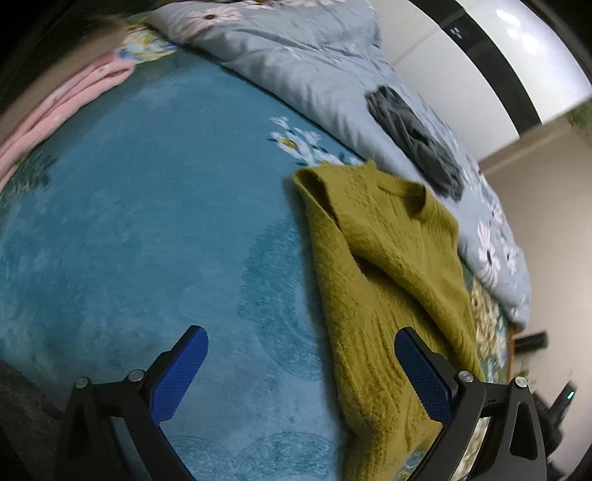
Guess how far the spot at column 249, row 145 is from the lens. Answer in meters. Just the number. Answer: 0.263
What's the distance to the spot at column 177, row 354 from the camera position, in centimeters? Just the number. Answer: 8.0
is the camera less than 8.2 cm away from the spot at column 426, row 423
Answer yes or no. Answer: no
